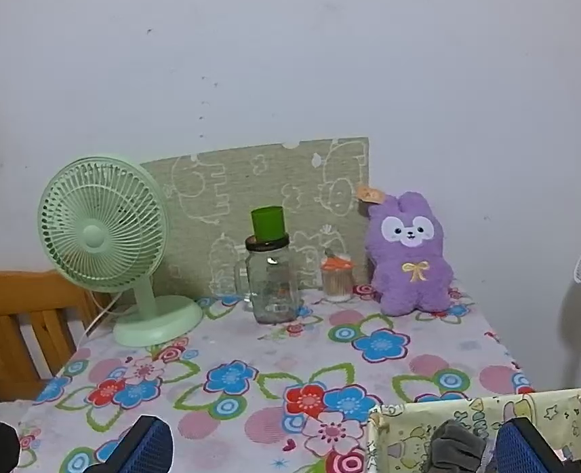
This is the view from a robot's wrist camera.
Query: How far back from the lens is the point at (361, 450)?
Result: 0.382 metres
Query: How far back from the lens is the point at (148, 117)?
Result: 0.748 metres
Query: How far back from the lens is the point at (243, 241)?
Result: 0.805 metres
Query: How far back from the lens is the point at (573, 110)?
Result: 0.681 metres
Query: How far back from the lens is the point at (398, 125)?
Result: 0.728 metres
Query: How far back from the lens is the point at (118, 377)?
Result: 0.573 metres
